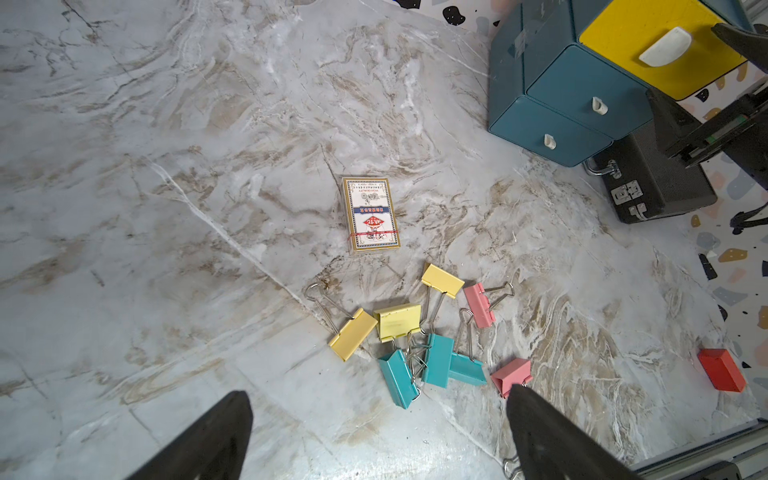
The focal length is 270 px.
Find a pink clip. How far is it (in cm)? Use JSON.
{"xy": [513, 374], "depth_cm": 32.7}
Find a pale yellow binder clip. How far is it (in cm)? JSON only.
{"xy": [348, 339], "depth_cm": 28.2}
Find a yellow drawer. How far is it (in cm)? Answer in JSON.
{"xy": [633, 22], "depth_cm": 29.7}
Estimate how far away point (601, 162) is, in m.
0.513
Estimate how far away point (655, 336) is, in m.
0.452
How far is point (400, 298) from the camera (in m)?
0.325
